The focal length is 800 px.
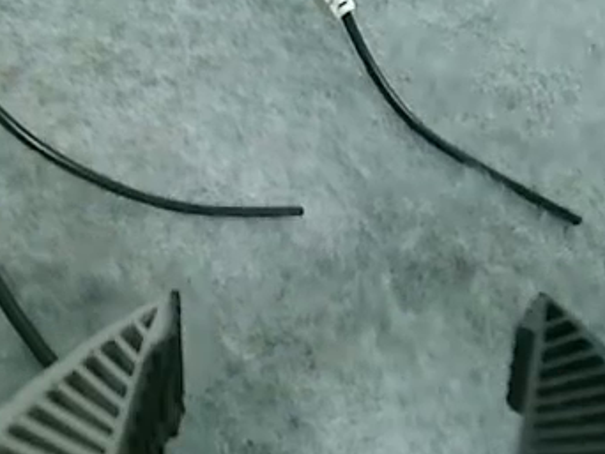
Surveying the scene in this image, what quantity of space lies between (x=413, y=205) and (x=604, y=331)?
3.44 inches

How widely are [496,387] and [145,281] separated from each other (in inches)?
4.74

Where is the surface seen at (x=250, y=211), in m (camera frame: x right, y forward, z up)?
(-0.016, 0.244, 0.005)

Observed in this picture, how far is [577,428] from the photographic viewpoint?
0.291 ft

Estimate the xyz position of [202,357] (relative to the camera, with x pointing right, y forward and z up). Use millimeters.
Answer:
(-27, 218, -36)

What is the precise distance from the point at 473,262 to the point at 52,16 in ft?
0.543

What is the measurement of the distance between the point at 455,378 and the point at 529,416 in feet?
0.559

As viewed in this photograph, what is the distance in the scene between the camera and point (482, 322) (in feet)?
0.905

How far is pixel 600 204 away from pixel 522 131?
0.146 feet

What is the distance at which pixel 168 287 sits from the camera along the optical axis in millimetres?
223

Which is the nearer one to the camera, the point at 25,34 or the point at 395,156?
the point at 25,34

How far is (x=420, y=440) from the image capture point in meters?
0.241

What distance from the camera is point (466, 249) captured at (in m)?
0.288

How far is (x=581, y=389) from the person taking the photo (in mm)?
95

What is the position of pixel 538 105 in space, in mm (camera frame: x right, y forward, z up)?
(105, 358, 55)

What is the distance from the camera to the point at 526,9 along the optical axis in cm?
39.3

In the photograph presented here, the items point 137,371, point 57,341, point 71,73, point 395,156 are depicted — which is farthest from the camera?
point 395,156

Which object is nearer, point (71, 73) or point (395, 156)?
point (71, 73)

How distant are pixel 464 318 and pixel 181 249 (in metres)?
0.101

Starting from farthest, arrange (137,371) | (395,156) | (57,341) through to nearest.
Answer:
(395,156)
(57,341)
(137,371)

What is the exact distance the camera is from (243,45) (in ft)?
0.932

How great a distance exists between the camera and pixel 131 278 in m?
0.218

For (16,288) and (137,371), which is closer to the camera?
(137,371)
